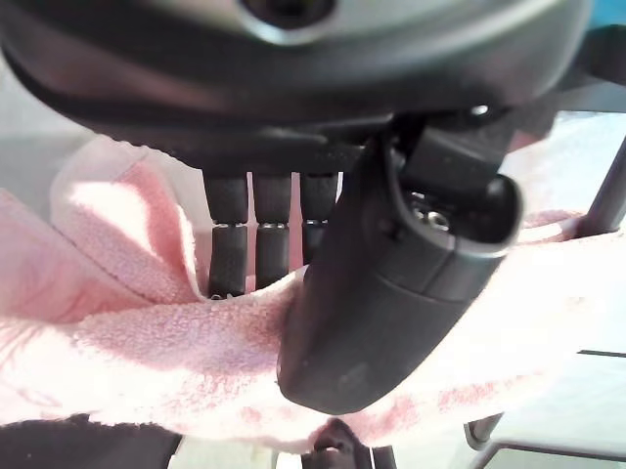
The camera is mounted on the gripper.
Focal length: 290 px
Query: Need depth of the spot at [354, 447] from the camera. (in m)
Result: About 0.156 meters.
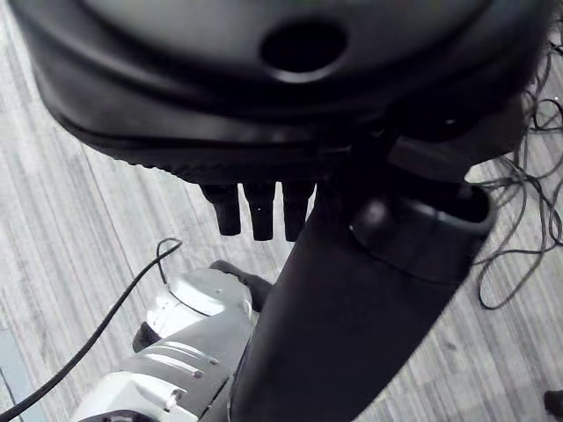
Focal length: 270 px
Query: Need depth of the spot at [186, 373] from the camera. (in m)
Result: About 0.180 meters.
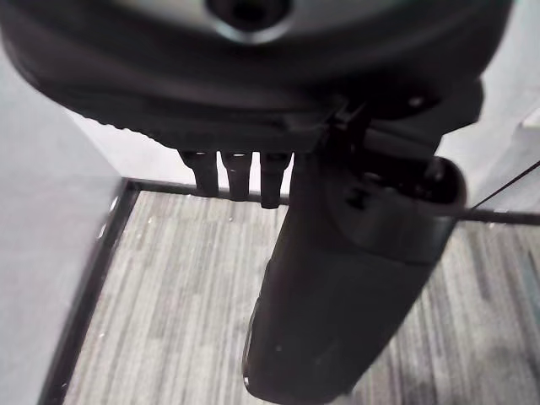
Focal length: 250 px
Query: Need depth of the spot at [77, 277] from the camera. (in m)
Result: About 0.567 meters.
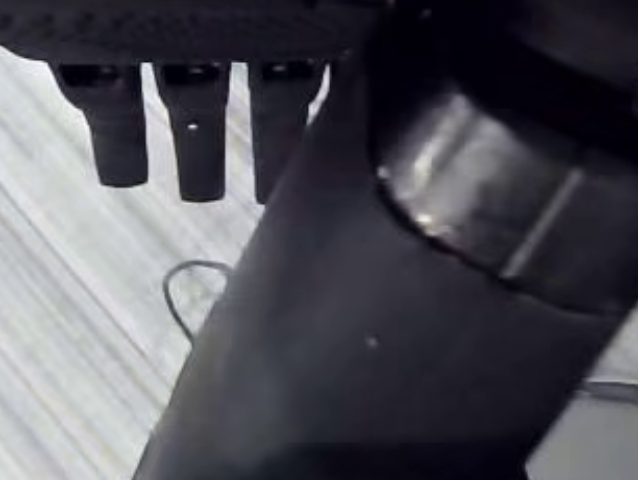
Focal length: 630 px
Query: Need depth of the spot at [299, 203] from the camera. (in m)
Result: About 0.068 meters.
